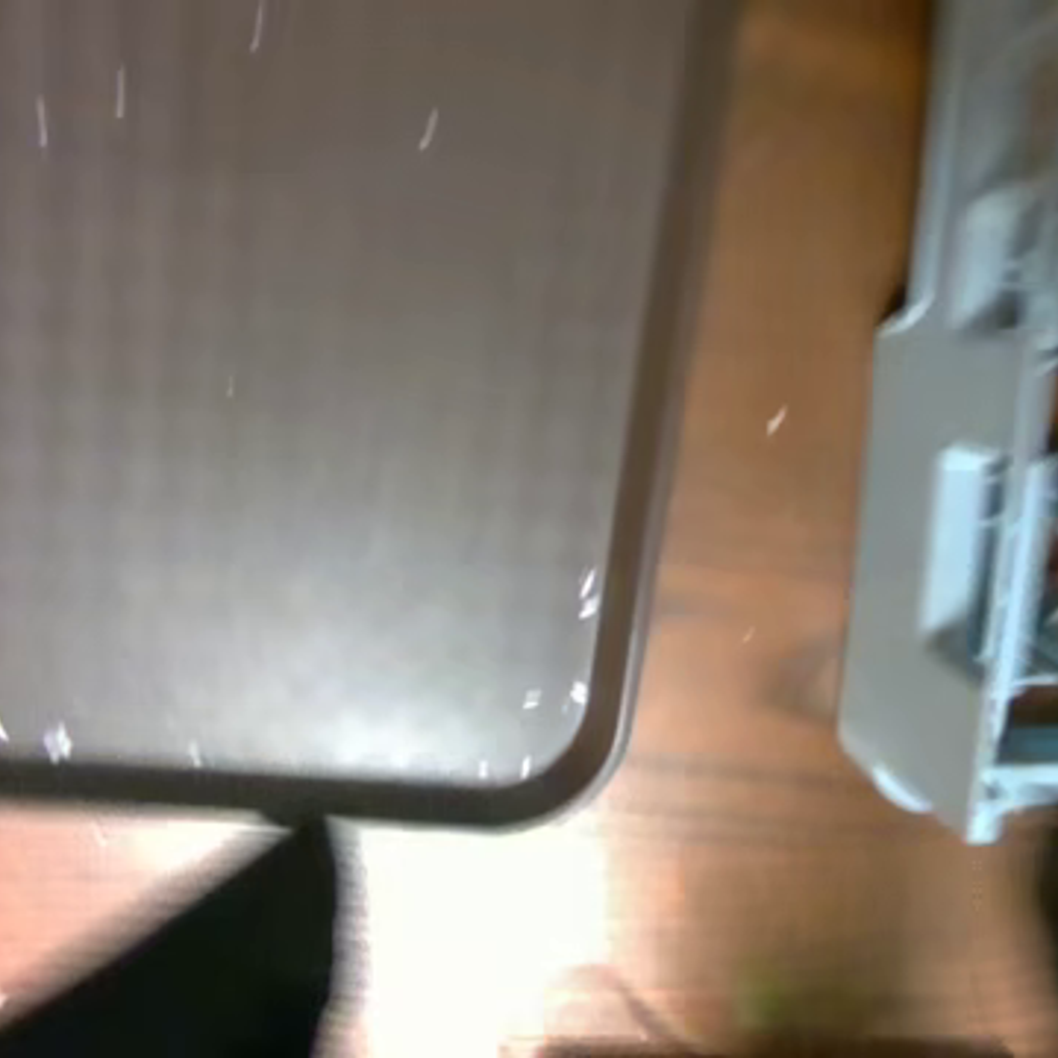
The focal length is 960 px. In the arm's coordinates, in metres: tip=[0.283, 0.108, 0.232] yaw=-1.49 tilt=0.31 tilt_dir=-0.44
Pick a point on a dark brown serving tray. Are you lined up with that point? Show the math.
Dark brown serving tray: at (218, 265)
Going straight down, the gripper lands at: (568, 513)
Offset right in the picture ≈ -0.109 m
Offset up in the picture ≈ 0.081 m
Picture right, in the arm's axes = (cos(yaw), sin(yaw)) = (cos(-1.49), sin(-1.49)) = (0.081, -0.997)
Picture up, in the arm's axes = (-sin(yaw), cos(yaw)) = (0.997, 0.081)
Move = offset right × picture right + offset up × picture up = -0.109 × (0.081, -0.997) + 0.081 × (0.997, 0.081) = (0.072, 0.115) m
Target = tip + move = (0.283, 0.108) + (0.072, 0.115) = (0.355, 0.223) m
Distance to move = √(0.072² + 0.115²) = 0.136 m
Lined up (within 0.02 m)? 0.136 ≥ 0.02, so no
